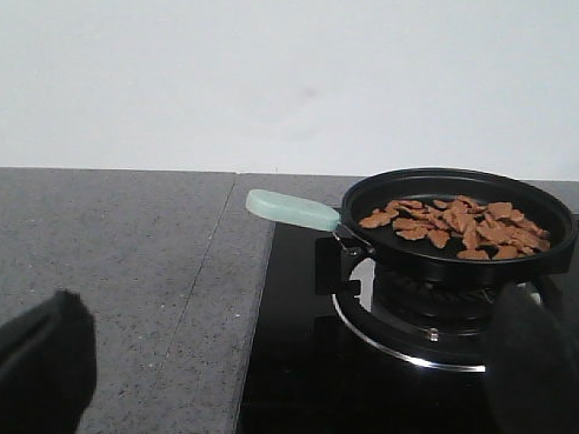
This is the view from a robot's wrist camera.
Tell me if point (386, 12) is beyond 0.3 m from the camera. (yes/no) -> Yes
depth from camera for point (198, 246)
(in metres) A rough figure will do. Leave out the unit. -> 0.56
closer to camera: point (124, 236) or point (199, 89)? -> point (124, 236)
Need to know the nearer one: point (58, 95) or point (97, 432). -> point (97, 432)
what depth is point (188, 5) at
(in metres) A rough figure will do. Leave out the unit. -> 0.64
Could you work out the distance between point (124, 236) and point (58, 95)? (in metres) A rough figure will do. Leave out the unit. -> 0.23
